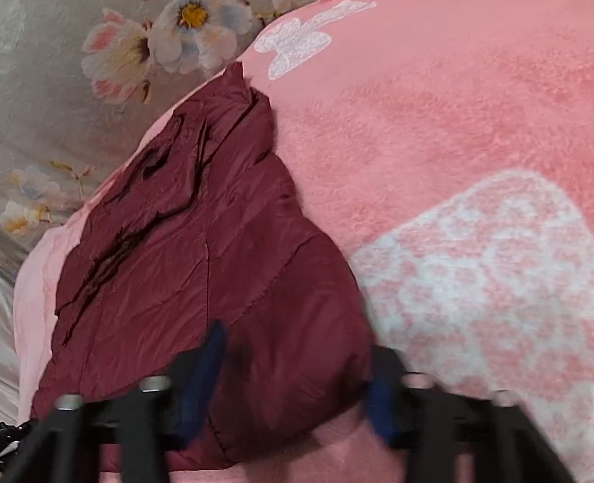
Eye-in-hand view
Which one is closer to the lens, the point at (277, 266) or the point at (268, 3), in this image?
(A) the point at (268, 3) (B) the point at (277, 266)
B
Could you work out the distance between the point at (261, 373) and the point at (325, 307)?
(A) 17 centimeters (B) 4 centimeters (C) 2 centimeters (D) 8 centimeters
B
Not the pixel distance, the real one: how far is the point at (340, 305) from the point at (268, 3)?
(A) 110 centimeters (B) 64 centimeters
B
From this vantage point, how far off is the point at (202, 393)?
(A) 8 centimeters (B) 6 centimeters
A
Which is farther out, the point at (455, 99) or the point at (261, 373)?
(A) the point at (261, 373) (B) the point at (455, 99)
B
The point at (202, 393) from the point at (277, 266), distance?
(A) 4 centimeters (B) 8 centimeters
B
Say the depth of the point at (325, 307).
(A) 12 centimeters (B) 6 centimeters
A
